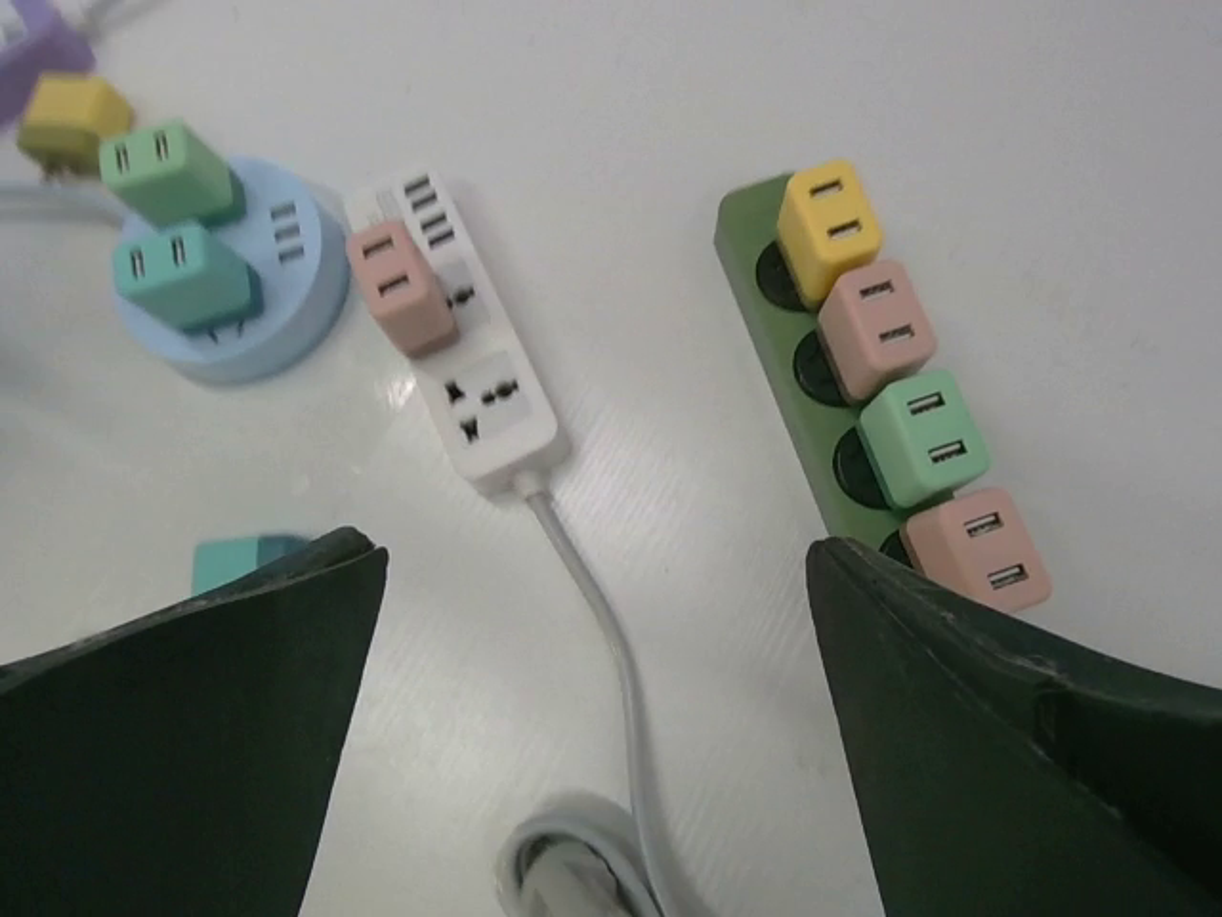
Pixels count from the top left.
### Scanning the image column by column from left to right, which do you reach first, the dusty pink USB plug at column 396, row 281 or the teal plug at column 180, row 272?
The teal plug.

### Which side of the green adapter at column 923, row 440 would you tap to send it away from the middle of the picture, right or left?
Left.

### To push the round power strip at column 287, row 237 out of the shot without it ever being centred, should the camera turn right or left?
Right.

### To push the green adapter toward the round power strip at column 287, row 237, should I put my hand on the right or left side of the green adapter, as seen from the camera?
Right.

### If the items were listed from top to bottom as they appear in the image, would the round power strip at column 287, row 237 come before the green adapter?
Yes.

